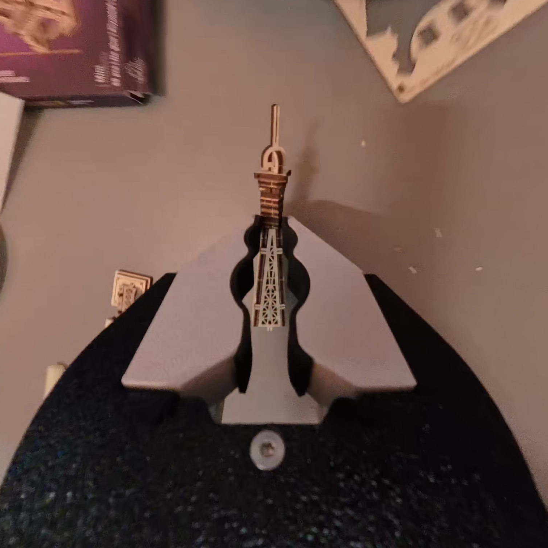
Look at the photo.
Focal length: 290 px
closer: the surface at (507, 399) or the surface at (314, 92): The surface at (314, 92)
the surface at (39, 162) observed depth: 188 mm
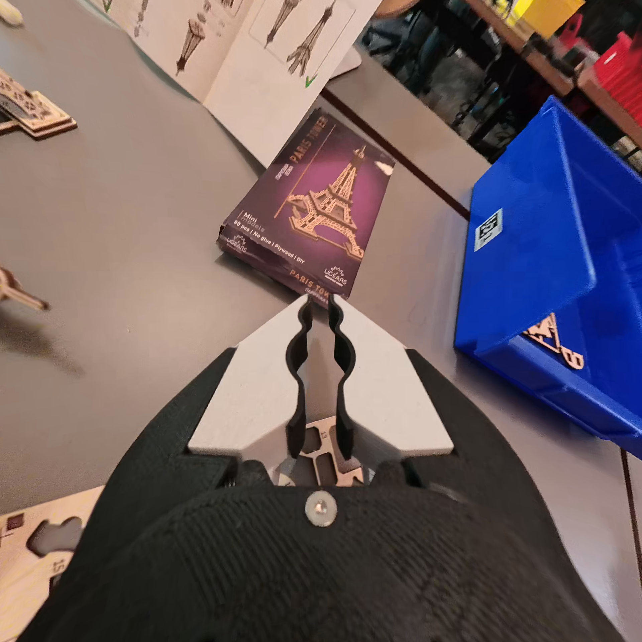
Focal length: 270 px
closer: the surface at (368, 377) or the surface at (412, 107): The surface at (368, 377)
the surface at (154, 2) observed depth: 195 mm
